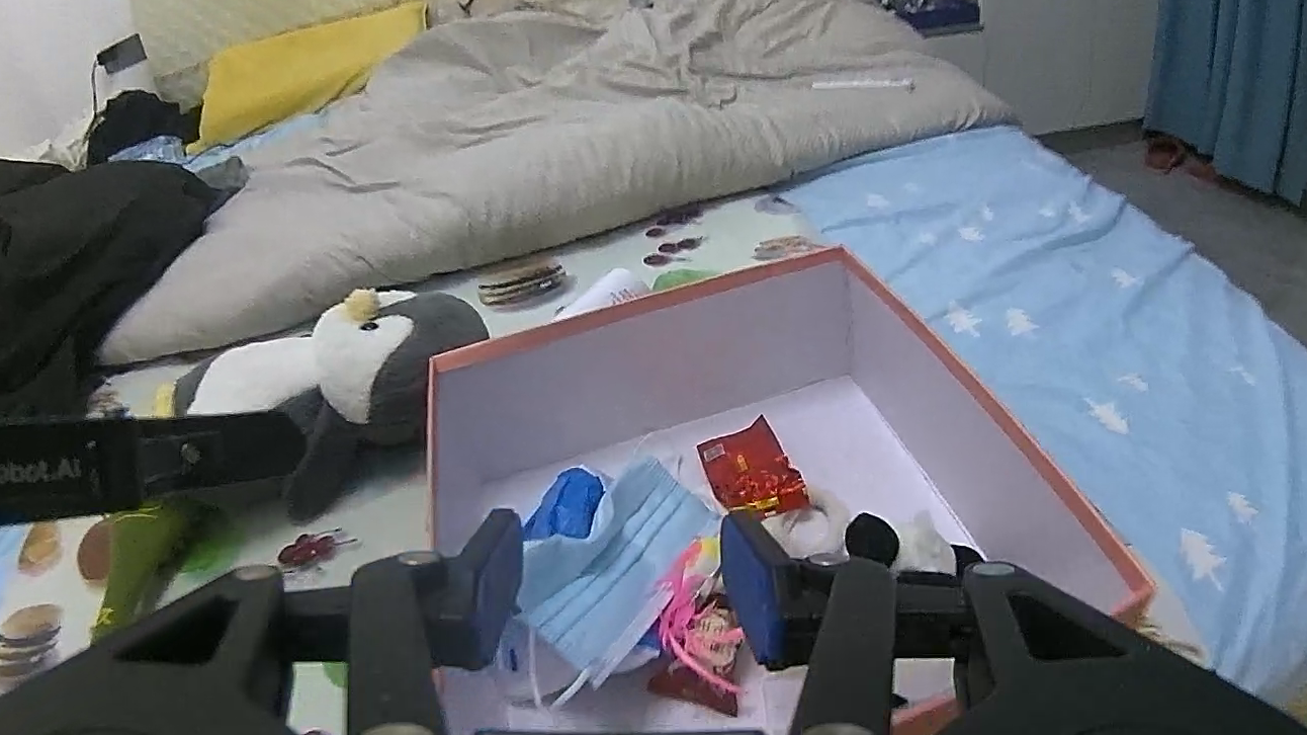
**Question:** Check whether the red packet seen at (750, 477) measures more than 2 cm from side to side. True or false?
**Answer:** True.

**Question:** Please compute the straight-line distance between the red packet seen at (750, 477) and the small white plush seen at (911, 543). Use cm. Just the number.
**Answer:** 13.3

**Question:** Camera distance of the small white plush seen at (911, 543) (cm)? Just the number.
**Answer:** 37.6

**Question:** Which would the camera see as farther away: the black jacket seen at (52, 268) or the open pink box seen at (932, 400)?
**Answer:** black jacket

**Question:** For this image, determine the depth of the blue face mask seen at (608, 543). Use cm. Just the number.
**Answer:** 42.3

